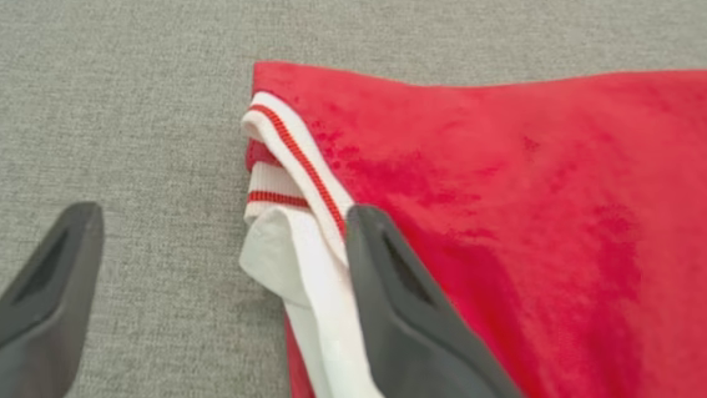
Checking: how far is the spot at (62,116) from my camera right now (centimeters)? 20.4
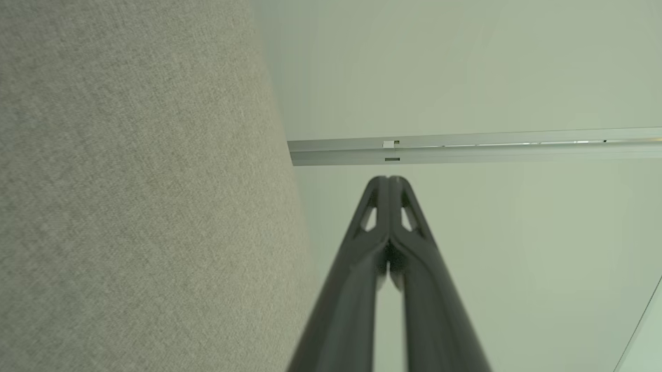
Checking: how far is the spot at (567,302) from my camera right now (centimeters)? 93.9
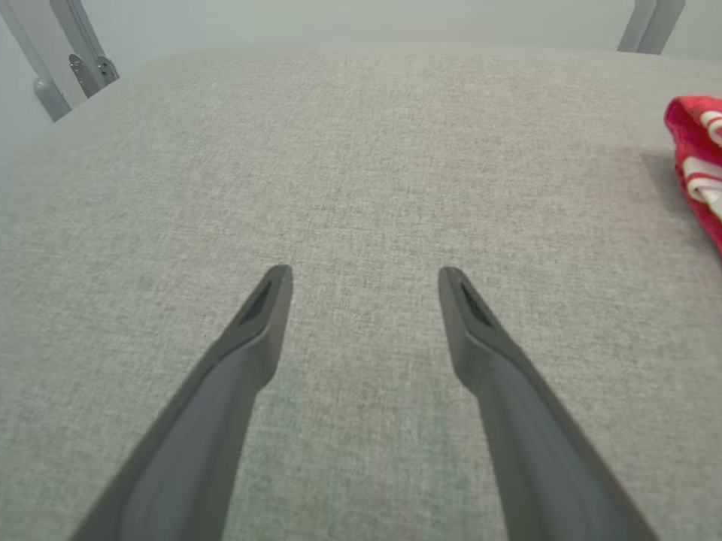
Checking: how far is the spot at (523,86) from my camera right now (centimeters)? 25.5
